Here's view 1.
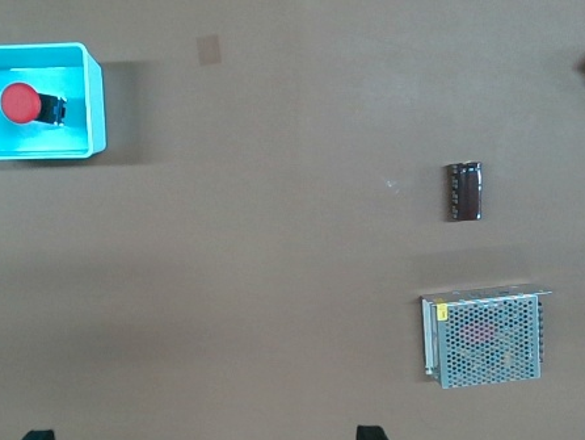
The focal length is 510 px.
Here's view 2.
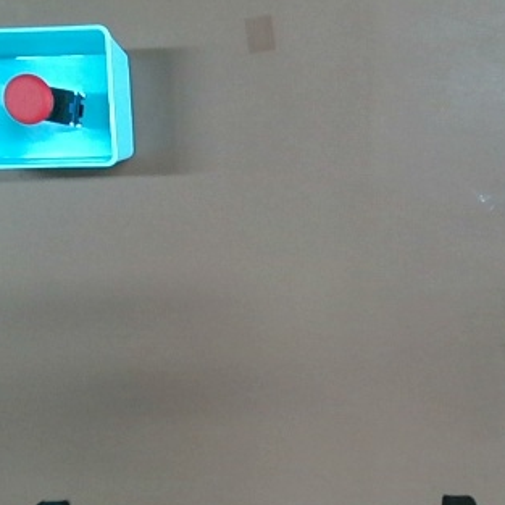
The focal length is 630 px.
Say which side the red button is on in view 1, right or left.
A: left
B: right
A
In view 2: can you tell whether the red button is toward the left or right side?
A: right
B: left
B
